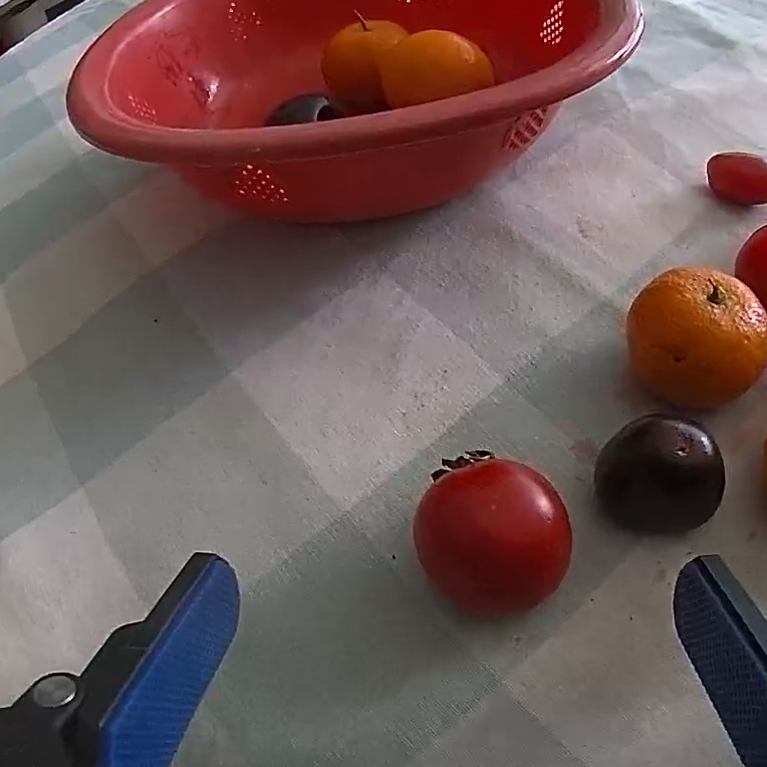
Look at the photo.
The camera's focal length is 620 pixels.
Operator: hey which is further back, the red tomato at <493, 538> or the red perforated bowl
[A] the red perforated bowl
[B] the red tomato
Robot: A
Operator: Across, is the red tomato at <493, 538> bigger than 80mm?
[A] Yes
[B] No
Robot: B
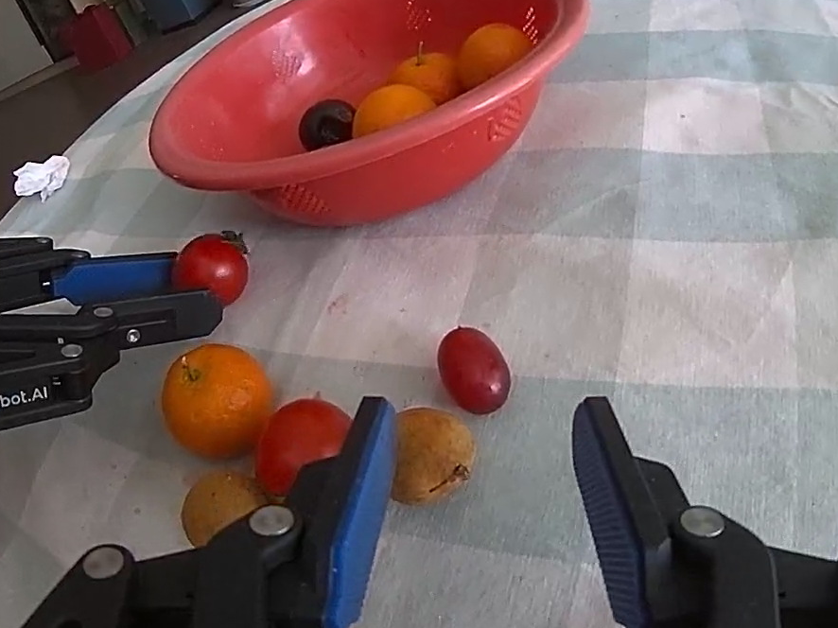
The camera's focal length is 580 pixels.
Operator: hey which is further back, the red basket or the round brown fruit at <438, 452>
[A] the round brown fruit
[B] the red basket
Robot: B
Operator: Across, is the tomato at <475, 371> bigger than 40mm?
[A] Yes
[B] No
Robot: B
